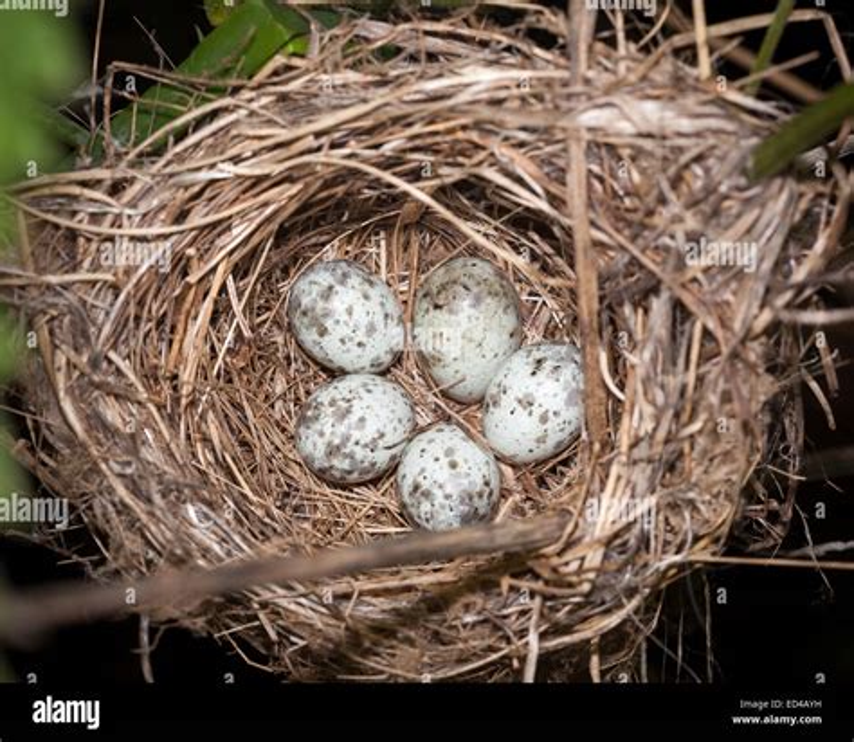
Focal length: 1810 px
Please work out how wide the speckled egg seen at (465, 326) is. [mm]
17
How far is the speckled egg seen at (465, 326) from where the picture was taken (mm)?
277
